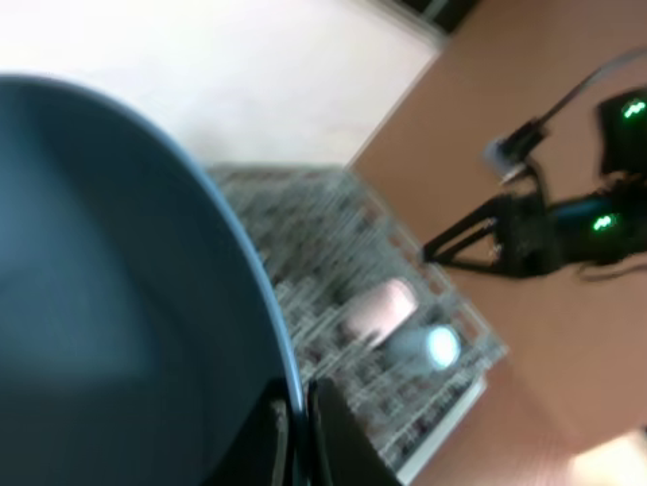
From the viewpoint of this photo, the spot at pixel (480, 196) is 95.3 cm away.
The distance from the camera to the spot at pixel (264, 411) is 7.4 cm.
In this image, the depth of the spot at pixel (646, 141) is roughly 33.4 cm.
